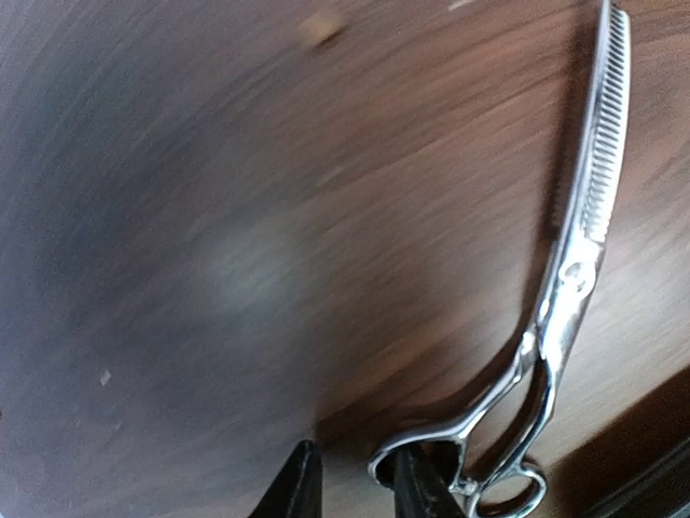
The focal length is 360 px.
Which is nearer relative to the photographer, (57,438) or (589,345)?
(589,345)

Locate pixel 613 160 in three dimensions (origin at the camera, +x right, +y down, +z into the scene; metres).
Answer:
(0.060, -0.025, 0.067)

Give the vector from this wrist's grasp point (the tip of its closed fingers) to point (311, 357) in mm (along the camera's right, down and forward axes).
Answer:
(-12, -31, -2)

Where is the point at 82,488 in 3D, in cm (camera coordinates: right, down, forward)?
(-14.4, 11.6, 13.1)

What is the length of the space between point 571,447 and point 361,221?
8.8 cm

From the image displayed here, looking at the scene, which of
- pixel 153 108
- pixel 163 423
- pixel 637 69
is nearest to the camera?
pixel 637 69

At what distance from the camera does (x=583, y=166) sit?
6.9 centimetres

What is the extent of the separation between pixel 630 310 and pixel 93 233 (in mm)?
158

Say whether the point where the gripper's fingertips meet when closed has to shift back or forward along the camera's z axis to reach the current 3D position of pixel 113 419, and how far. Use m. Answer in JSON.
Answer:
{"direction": "forward", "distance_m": 0.018}

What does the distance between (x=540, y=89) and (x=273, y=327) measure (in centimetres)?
8.8

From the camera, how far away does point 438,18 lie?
0.227ft

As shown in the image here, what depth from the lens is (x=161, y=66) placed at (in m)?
0.08

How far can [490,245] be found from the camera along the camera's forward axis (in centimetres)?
7.8

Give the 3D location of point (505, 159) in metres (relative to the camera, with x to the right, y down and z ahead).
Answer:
(0.034, -0.025, 0.074)

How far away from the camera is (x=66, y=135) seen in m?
0.09

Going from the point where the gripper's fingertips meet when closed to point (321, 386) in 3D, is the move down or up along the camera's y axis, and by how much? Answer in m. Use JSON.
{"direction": "up", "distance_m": 0.022}

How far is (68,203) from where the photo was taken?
3.75 inches

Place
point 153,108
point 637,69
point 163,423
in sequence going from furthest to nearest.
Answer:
point 163,423 → point 153,108 → point 637,69

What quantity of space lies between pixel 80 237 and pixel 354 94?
3.85 inches

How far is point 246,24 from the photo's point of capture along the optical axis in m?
0.08

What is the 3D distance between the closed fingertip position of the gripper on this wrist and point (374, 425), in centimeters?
1.2

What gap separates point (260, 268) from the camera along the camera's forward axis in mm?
88

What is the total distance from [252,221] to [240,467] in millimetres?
80

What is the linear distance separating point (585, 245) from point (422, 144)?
4.4 cm

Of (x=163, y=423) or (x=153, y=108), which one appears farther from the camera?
(x=163, y=423)

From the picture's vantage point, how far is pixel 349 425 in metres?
0.09

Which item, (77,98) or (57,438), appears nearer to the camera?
(77,98)
